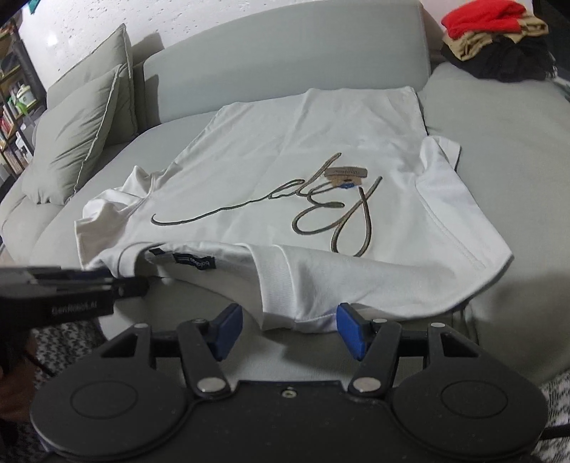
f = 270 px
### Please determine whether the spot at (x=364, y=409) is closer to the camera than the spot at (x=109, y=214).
Yep

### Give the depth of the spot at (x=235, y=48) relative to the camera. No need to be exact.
Around 534 millimeters

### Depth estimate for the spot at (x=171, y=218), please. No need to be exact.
Around 298 millimeters

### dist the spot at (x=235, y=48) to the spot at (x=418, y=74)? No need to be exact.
Around 448 millimeters

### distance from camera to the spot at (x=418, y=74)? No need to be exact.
Around 423 millimeters

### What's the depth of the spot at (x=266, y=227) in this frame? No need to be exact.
Around 245 millimeters

